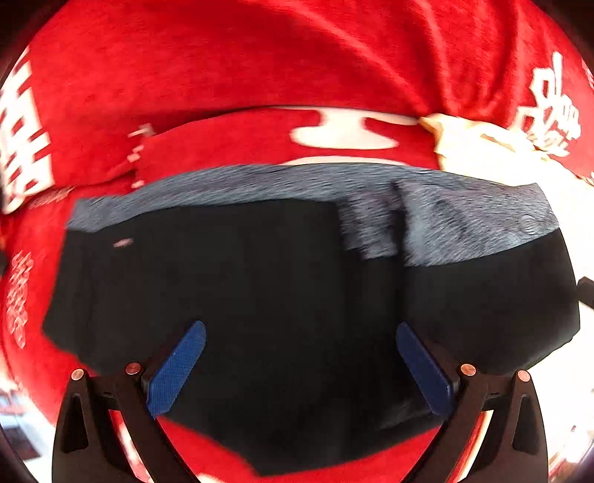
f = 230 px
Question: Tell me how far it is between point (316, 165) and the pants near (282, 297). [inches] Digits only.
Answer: 4.0

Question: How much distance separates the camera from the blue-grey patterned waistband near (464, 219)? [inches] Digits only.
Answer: 5.3

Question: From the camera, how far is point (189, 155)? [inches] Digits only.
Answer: 8.5

